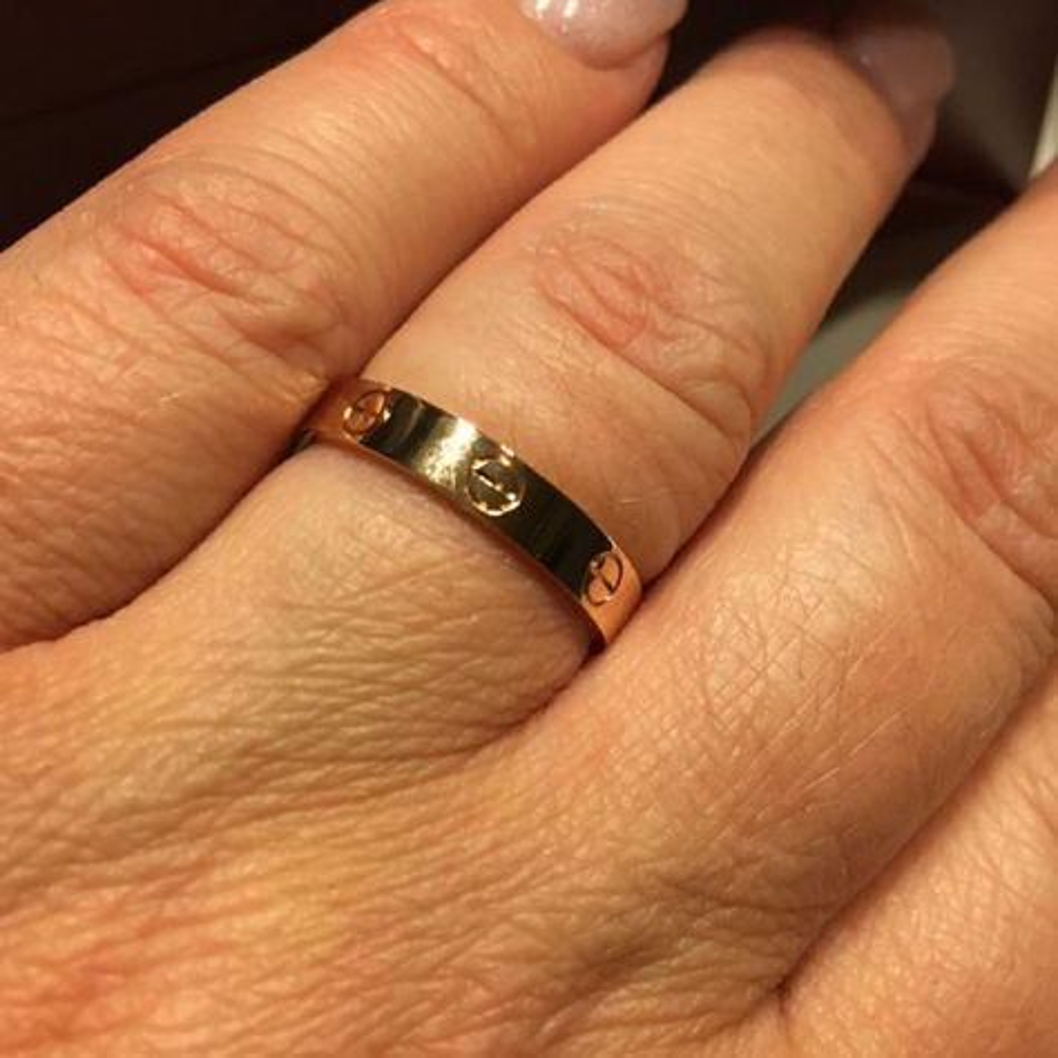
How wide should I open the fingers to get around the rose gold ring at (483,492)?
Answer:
0.004 m.
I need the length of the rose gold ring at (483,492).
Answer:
0.019 m.
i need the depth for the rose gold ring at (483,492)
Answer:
0.126 m.
